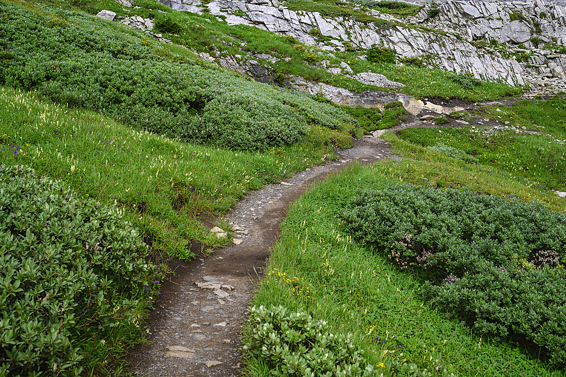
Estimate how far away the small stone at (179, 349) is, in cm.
376.0
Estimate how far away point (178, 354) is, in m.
3.66
